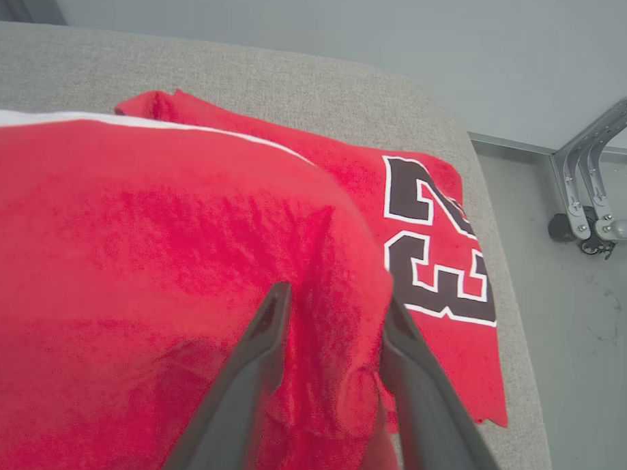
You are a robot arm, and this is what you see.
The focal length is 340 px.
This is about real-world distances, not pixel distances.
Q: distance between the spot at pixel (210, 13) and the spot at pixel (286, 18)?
0.111 m
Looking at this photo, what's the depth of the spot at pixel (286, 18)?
0.518 m
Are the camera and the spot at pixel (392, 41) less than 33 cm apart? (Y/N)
N
